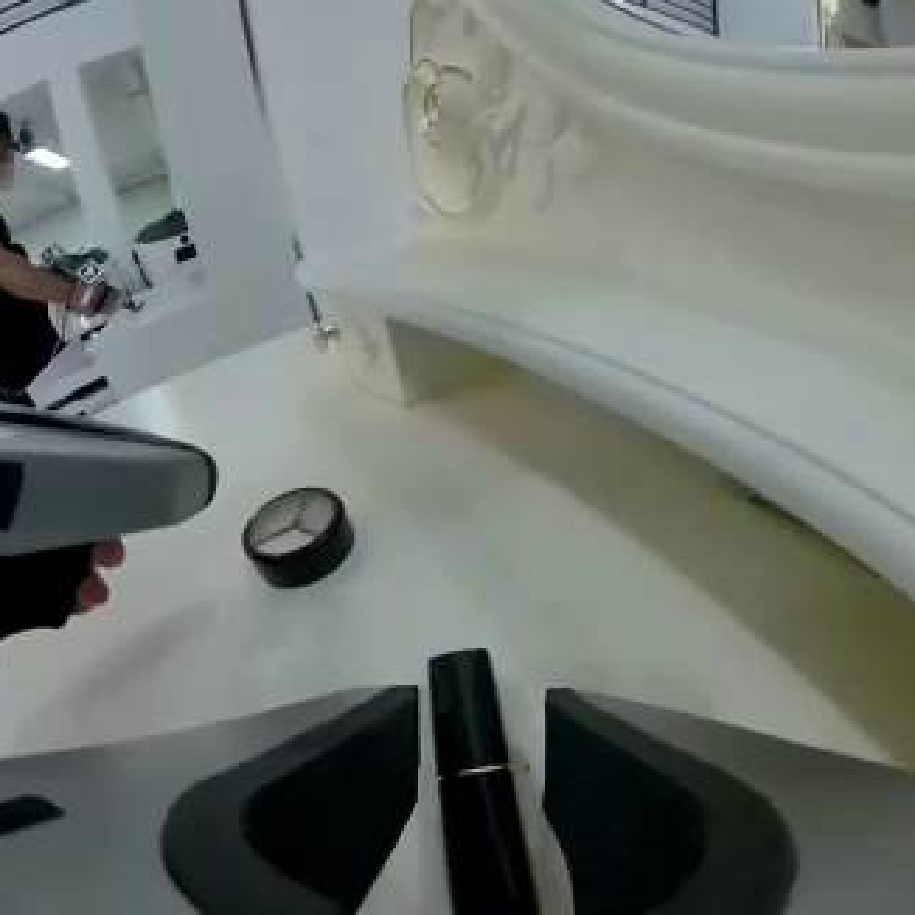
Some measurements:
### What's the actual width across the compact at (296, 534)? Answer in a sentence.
The width across the compact at (296, 534) works out to 5 centimeters.

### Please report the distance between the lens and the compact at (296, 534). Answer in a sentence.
Looking through the camera, the compact at (296, 534) is about 18 centimeters away.

